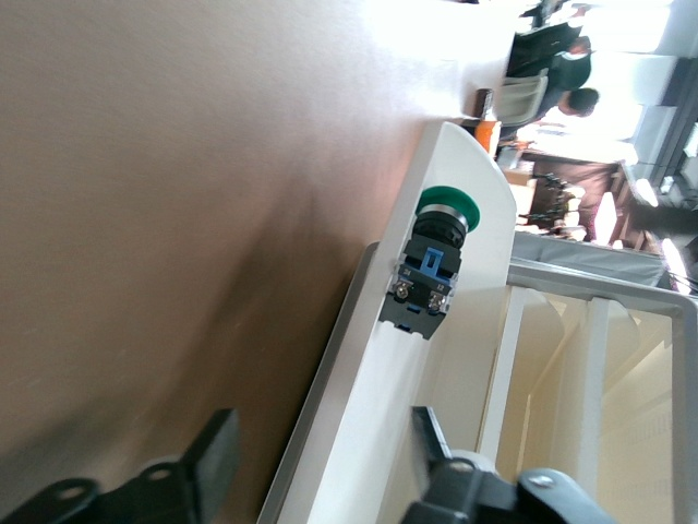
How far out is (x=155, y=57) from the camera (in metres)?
0.153

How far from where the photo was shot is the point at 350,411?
1.008ft

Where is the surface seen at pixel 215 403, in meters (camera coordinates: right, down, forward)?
(-0.078, 0.077, 0.239)

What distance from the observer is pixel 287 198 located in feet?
0.864

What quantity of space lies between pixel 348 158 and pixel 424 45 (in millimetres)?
229

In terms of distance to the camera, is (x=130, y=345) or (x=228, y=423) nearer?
(x=228, y=423)

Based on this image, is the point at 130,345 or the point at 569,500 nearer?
the point at 569,500

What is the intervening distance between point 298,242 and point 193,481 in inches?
7.55

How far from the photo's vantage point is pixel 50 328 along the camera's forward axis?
138 mm

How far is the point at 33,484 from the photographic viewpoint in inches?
5.71

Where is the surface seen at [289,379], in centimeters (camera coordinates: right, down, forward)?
(-4.9, 8.7, 32.7)

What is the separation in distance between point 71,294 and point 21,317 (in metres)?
0.016

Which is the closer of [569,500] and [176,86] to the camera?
[569,500]

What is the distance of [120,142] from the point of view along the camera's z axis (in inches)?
5.81

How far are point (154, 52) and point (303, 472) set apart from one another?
8.59 inches

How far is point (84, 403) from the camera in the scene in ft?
0.515

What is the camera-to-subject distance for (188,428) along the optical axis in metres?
0.220

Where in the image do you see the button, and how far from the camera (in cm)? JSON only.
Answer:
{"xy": [428, 268], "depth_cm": 25.9}
